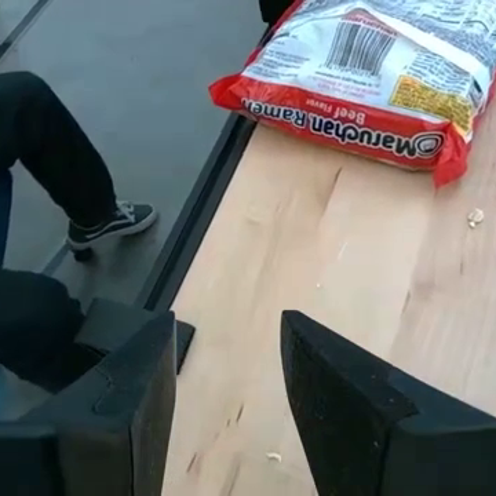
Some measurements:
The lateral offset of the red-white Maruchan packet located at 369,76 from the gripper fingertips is 7cm to the right.
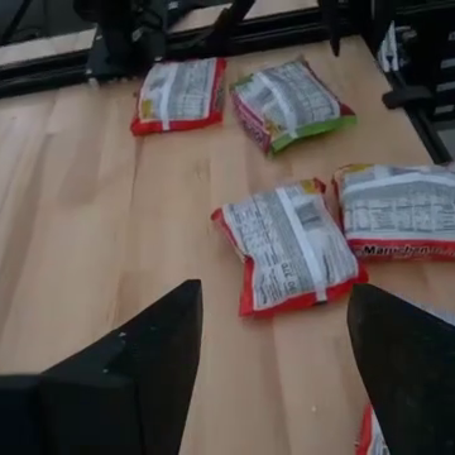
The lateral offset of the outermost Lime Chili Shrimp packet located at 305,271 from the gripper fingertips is 4cm to the right.
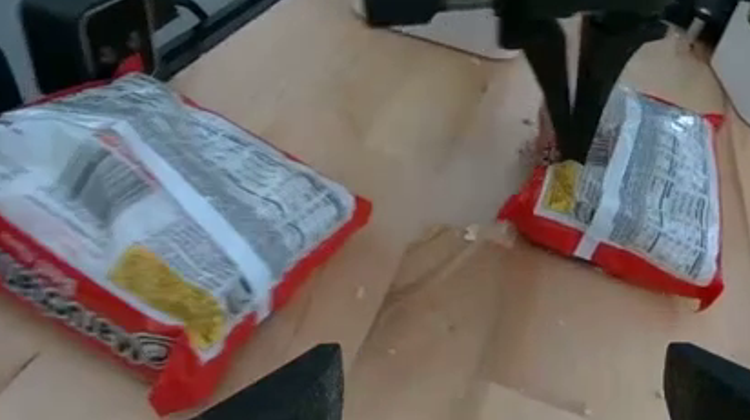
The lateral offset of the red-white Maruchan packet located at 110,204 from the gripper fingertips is 12cm to the left.
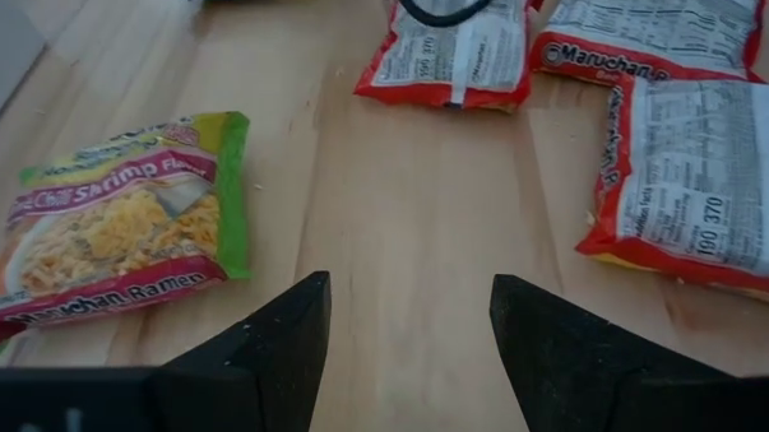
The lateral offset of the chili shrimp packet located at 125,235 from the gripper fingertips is 14cm to the left.
